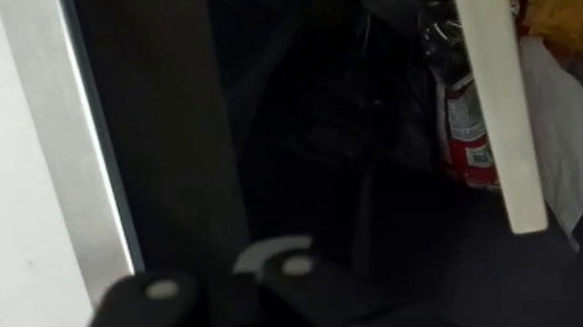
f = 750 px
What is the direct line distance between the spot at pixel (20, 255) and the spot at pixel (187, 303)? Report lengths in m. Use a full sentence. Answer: A string stretched from the spot at pixel (20, 255) to the spot at pixel (187, 303) would measure 0.133 m.
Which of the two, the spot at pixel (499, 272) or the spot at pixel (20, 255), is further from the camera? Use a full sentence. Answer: Ranking the spot at pixel (499, 272) and the spot at pixel (20, 255) by depth, the farther comes out as the spot at pixel (499, 272).
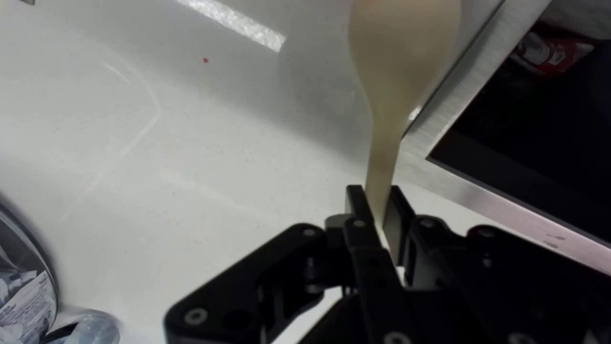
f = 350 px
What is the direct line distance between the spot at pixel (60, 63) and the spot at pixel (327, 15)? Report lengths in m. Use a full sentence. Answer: A string stretched from the spot at pixel (60, 63) to the spot at pixel (327, 15) would measure 0.134 m.
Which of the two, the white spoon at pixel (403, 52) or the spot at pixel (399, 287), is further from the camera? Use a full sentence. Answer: Ranking the white spoon at pixel (403, 52) and the spot at pixel (399, 287) by depth, the farther comes out as the white spoon at pixel (403, 52).
